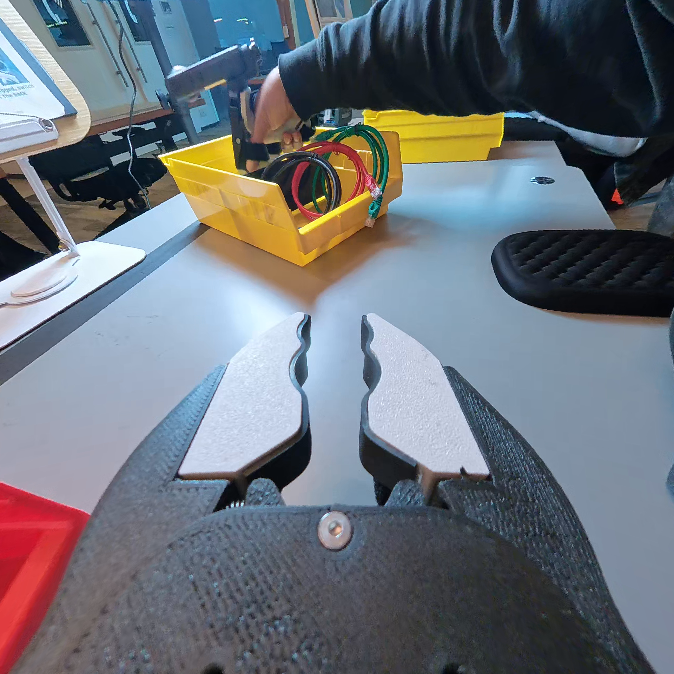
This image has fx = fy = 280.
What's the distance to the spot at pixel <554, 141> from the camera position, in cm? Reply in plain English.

The spot at pixel <554, 141> lies at roughly 67.5 cm from the camera.

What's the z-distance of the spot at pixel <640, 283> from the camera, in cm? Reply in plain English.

The spot at pixel <640, 283> lies at roughly 24.8 cm from the camera.

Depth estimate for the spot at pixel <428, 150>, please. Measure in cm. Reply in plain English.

The distance between the lens and the spot at pixel <428, 150> is 63.2 cm.

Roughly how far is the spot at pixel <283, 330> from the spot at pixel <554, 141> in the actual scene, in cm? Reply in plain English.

The actual distance between the spot at pixel <283, 330> and the spot at pixel <554, 141> is close to 90.7 cm.

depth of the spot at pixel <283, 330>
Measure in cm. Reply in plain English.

From the lens, the spot at pixel <283, 330> is about 11.2 cm away.

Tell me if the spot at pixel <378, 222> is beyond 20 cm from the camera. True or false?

true

